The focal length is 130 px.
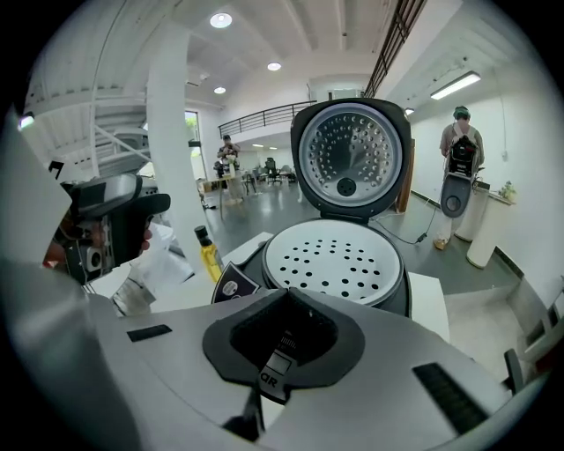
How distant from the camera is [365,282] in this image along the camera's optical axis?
0.634 ft

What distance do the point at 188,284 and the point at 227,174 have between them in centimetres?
211.0

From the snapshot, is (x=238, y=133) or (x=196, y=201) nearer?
(x=196, y=201)

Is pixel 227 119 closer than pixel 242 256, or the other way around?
pixel 242 256

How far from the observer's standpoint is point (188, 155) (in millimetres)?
829

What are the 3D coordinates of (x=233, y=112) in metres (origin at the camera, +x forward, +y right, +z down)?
(5.417, -2.852, -5.859)

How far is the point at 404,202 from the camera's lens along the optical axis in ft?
6.13

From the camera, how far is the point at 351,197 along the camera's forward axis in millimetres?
306

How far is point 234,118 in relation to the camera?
18.305 ft

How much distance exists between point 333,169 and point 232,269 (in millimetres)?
295

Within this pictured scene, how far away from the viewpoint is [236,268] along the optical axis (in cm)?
15.6

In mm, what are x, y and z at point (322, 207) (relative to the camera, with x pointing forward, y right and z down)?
(342, 91, -45)

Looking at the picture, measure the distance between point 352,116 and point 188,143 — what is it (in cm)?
118.1

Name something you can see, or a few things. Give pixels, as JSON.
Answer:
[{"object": "small strip", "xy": [274, 412]}]

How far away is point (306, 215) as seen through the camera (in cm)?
229.4

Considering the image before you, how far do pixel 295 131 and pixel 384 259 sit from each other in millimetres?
328

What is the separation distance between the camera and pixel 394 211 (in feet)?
6.58

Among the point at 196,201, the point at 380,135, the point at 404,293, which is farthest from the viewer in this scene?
the point at 196,201
